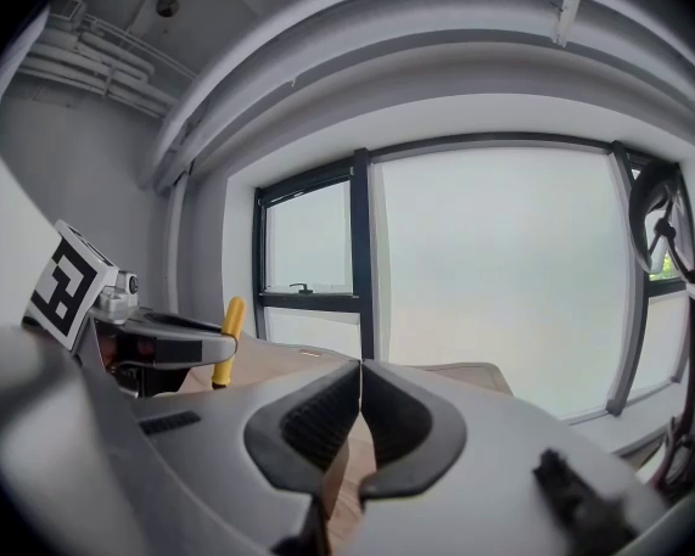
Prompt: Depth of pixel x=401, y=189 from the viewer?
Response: 967 mm

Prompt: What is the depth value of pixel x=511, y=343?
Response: 724 mm

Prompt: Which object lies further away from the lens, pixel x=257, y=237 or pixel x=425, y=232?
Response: Pixel x=257, y=237

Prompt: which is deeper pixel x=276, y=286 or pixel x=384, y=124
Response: Pixel x=276, y=286

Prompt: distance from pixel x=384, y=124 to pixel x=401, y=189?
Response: 366 mm

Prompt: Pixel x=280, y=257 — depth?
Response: 1392 mm

